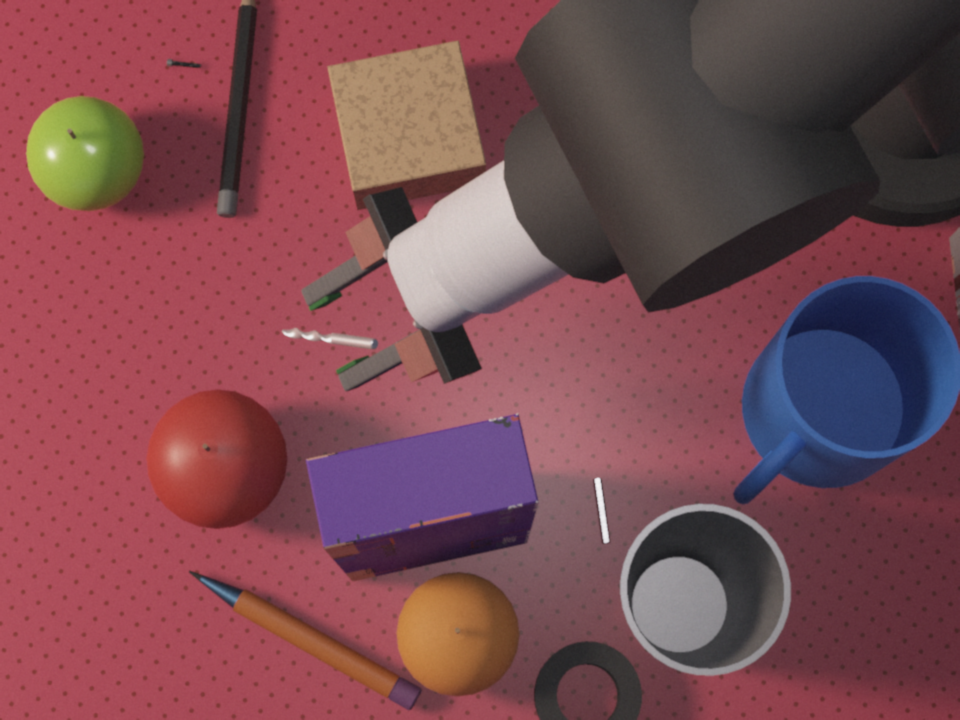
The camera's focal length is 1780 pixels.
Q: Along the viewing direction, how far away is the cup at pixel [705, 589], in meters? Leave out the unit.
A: 0.928
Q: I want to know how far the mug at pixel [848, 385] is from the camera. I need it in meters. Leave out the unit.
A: 0.950
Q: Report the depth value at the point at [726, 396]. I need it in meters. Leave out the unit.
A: 0.953
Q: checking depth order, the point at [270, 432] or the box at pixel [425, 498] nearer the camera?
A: box at pixel [425, 498]
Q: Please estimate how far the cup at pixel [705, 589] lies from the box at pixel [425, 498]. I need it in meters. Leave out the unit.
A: 0.227
